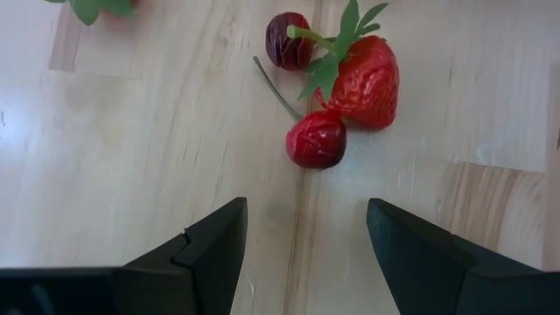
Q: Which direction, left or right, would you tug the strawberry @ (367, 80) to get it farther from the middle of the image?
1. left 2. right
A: 2
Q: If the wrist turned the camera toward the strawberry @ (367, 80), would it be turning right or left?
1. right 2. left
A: 1
